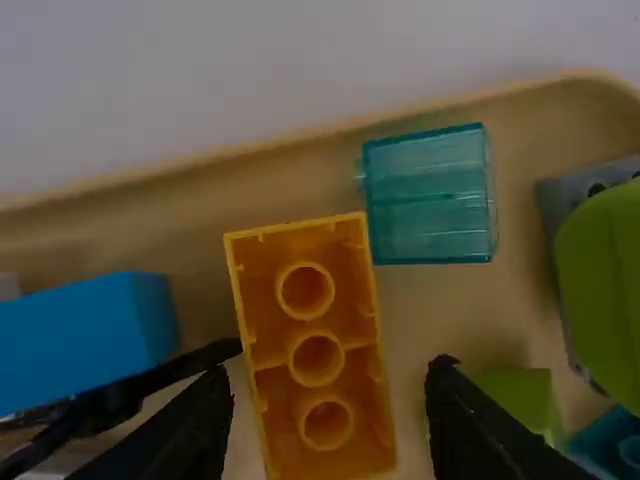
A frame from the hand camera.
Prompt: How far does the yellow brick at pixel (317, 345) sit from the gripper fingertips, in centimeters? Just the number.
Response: 1.4

